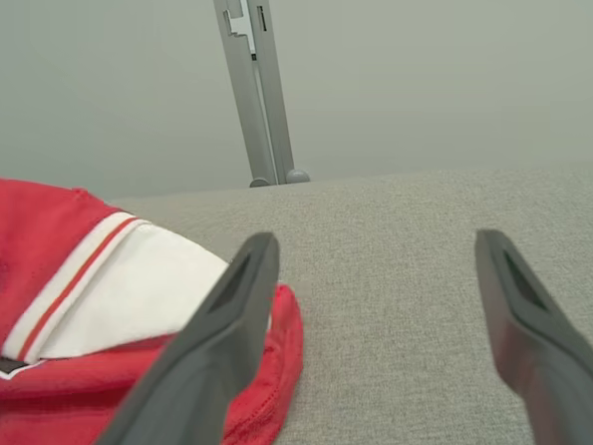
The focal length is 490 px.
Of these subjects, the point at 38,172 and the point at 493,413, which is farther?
the point at 38,172

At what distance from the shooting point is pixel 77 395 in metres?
0.256

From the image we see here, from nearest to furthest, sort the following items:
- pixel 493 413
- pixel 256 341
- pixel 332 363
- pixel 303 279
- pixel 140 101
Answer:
pixel 256 341 < pixel 493 413 < pixel 332 363 < pixel 303 279 < pixel 140 101

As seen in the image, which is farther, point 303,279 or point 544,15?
point 544,15

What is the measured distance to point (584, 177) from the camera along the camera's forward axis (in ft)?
1.429

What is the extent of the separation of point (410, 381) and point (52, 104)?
2.455 feet

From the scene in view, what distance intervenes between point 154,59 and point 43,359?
1.941 feet

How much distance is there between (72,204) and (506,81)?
664 millimetres

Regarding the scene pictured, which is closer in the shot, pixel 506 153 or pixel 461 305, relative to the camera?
pixel 461 305

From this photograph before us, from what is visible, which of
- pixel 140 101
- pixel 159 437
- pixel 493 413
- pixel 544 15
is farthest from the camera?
pixel 140 101

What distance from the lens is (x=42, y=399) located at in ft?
0.856

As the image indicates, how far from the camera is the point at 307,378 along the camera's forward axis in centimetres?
26.6

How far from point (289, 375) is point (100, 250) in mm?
134

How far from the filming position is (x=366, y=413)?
24.2 cm

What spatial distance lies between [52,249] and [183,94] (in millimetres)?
530

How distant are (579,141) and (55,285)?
80.1cm

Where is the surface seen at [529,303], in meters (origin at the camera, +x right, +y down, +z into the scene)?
(0.041, 0.014, 0.082)

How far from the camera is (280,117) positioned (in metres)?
0.797

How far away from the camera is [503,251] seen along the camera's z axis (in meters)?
0.095

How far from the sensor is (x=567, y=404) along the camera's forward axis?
2.56 inches

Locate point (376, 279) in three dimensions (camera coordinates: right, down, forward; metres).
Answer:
(0.054, 0.039, 0.328)

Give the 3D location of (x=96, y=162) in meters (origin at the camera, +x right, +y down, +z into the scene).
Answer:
(-0.325, -0.099, 0.844)

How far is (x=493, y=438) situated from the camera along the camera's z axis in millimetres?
221
